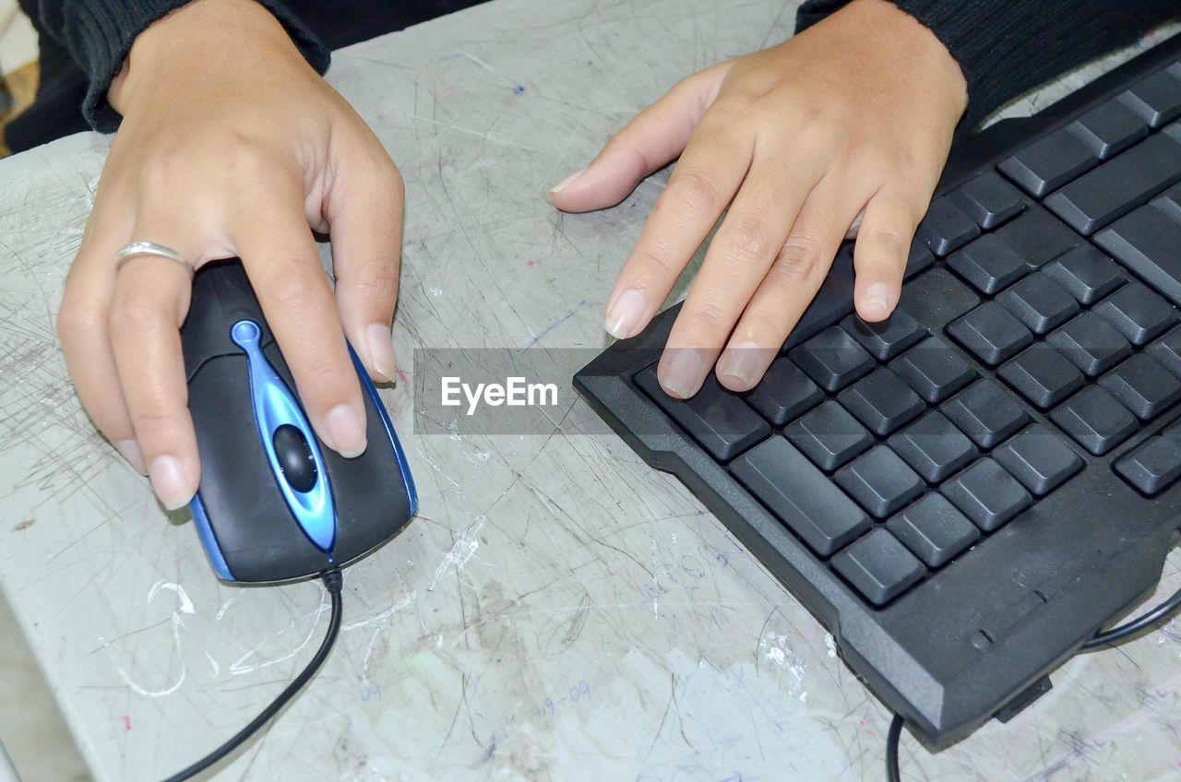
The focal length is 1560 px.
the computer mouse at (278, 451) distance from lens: 40.4 cm
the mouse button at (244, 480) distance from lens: 39.9 cm
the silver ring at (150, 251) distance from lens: 42.2 cm
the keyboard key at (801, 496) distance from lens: 40.1 cm
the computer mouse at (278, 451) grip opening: 5.6 cm
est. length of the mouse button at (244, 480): 5.9 cm
